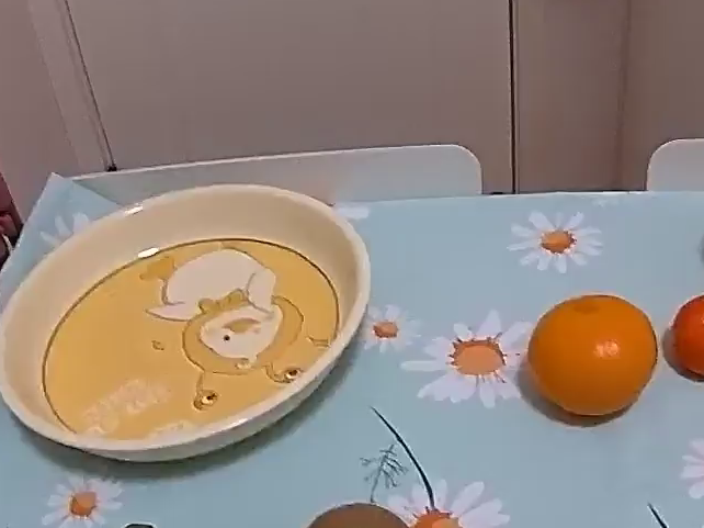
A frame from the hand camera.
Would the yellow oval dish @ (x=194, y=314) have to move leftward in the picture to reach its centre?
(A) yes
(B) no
B

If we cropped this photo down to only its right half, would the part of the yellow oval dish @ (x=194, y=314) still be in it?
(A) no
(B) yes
A

